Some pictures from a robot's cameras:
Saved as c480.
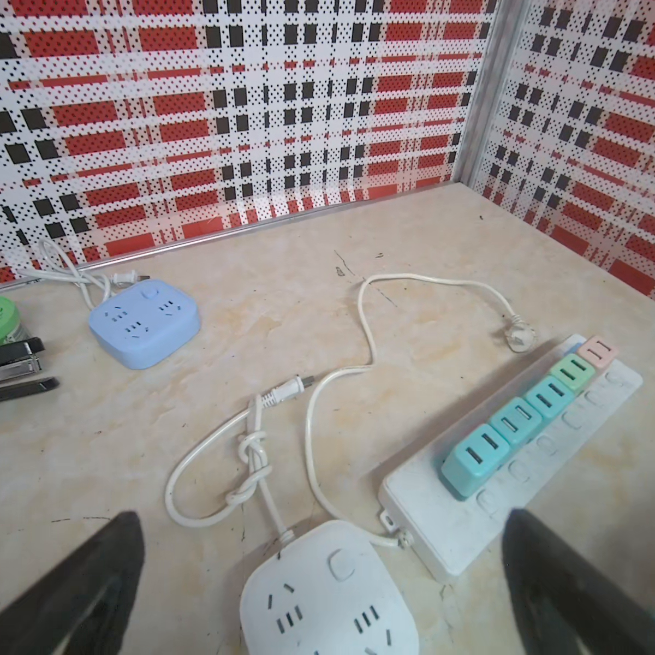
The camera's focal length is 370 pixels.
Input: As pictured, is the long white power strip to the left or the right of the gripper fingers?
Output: right
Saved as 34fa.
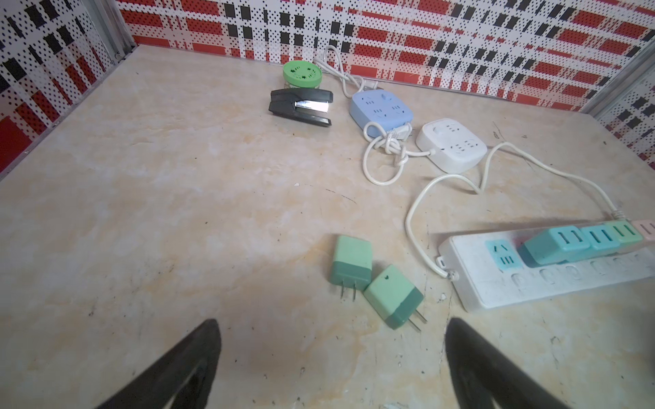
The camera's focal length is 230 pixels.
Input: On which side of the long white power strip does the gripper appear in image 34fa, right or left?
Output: left
